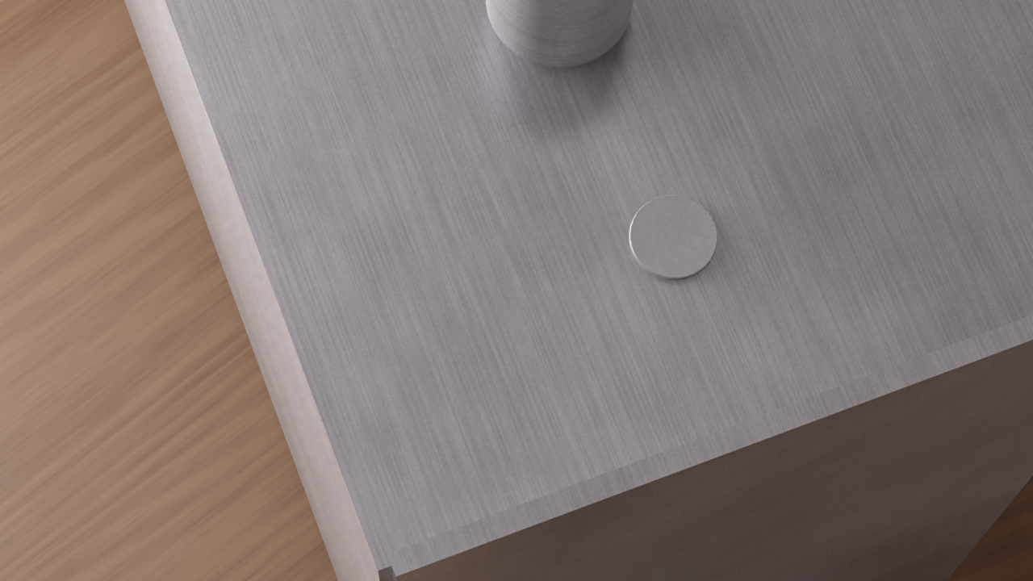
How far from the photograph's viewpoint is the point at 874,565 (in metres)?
0.898

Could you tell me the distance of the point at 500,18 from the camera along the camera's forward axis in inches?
26.12

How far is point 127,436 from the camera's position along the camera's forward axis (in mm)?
1016

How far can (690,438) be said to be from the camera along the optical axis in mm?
643

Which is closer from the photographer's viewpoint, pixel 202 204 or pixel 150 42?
pixel 150 42

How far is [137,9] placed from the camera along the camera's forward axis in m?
0.937

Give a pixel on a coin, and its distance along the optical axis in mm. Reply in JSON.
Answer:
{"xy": [673, 237], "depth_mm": 657}

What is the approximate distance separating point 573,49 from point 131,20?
0.441 metres

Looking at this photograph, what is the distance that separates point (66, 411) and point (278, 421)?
0.270ft

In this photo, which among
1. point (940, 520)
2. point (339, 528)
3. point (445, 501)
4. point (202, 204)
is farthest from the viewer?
point (202, 204)

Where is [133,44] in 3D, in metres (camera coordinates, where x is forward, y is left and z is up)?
(1.068, 0.156, 0.100)

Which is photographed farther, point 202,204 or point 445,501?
point 202,204

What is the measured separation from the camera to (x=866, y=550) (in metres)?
0.862

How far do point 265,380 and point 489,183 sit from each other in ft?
1.165

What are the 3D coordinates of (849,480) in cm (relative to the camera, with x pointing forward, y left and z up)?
(73.5, -9.3, -5.3)

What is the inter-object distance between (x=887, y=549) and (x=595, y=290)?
26.0cm

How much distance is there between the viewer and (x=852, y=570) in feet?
2.924

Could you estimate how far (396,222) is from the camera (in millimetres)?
659
